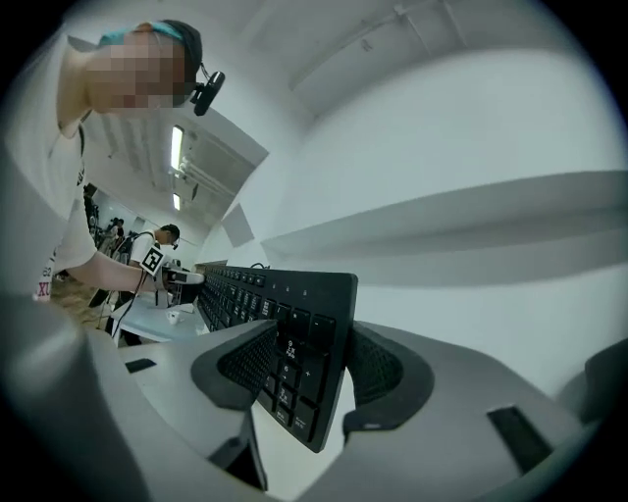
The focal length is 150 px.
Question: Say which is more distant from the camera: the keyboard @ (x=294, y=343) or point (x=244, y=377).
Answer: The keyboard @ (x=294, y=343)

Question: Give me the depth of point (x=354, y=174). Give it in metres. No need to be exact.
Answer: 0.45 metres

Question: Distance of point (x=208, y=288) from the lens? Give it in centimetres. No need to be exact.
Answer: 25 centimetres

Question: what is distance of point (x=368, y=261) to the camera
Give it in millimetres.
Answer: 471 millimetres

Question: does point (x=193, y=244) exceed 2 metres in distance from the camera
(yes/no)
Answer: Yes

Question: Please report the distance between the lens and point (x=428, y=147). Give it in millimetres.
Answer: 292 millimetres

